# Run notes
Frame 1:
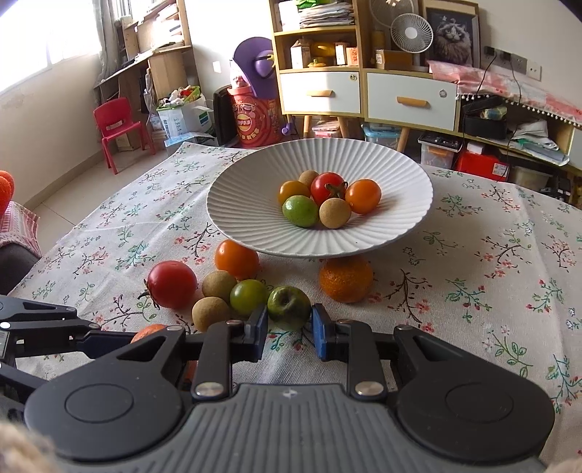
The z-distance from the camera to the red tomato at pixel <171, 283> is 0.187 m.
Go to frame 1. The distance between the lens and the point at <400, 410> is 0.046 m.
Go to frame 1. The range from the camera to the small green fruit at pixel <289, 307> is 0.132 m.
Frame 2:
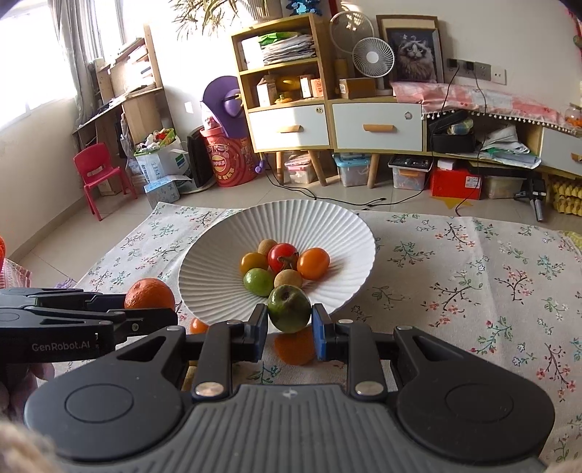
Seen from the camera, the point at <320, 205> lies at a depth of 0.339 m.
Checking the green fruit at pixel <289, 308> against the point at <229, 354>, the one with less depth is the point at <229, 354>.
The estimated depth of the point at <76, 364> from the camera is 0.234 m.
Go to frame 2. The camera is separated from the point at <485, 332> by 0.186 m.
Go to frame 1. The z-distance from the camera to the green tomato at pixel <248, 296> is 0.176 m.
